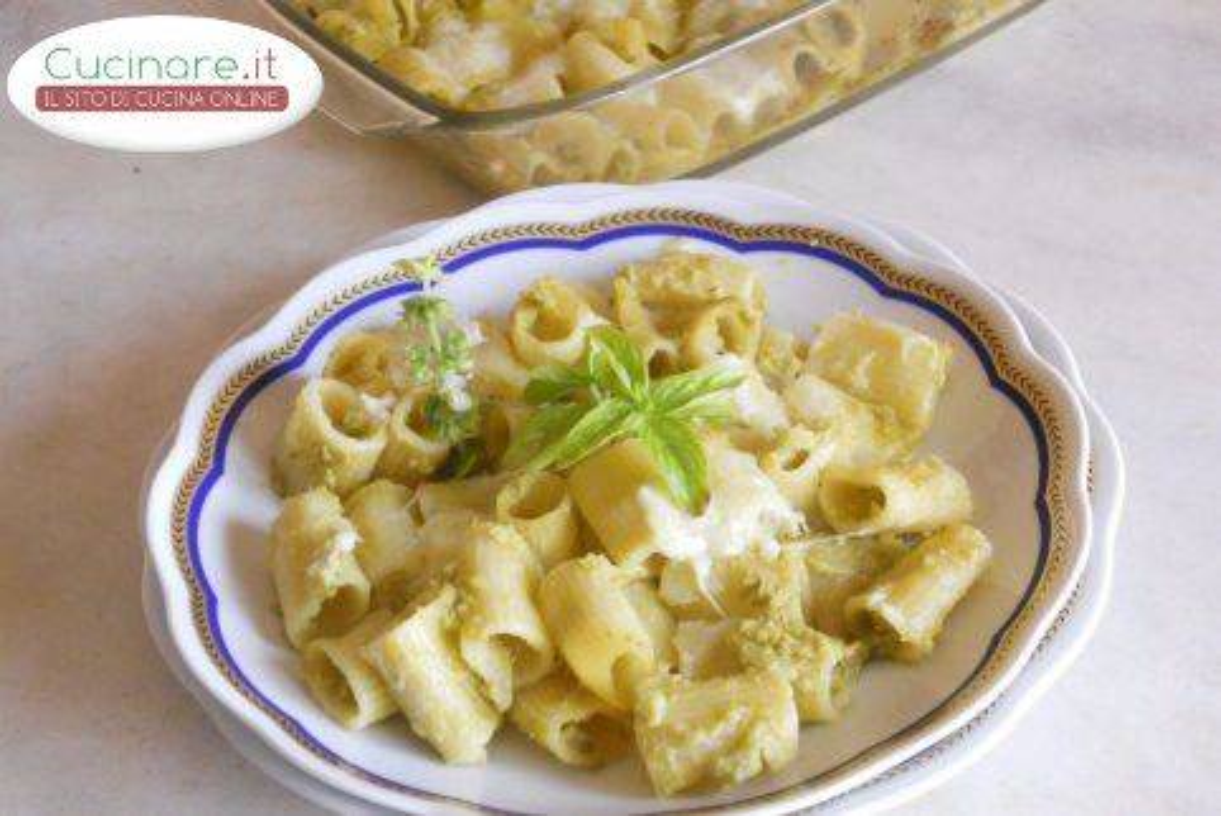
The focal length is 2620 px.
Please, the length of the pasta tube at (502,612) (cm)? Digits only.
4.2
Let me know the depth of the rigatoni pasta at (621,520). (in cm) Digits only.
63.1
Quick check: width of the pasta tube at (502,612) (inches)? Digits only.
0.7
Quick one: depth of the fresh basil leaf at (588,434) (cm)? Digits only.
64.4
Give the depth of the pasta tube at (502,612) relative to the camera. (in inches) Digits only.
24.2
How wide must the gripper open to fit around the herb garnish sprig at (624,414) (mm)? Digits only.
50
